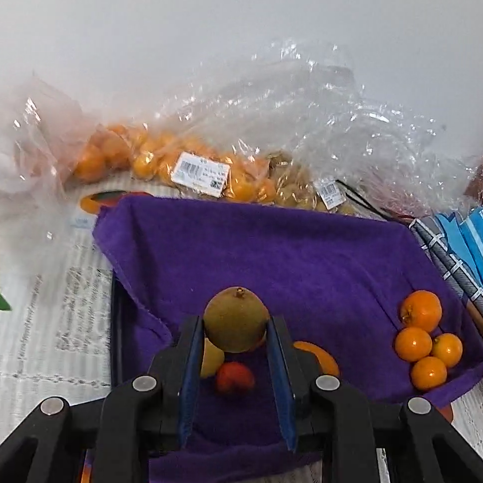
Query: If the small red fruit at (235, 379) were slid to the purple towel at (337, 277), which way would it move in the image, down or up?
Result: up
Query: To get to the small red fruit at (235, 379), must the purple towel at (337, 277) move right or left in the picture?
Result: left
Query: For the purple towel at (337, 277) to reach the small round yellow-green fruit at (235, 315), which depth direction relative to the camera is needed: farther or closer?
Result: closer
Query: Horizontal direction for moving the purple towel at (337, 277) to the small round yellow-green fruit at (235, 315)? (left/right)
Result: left
Query: Is the width of the small round yellow-green fruit at (235, 315) under 4.5 centimeters? True or false?
Result: true
Query: The purple towel at (337, 277) is staying where it is; to get the small red fruit at (235, 379) there, must it go farther from the camera or closer to it?
Result: farther
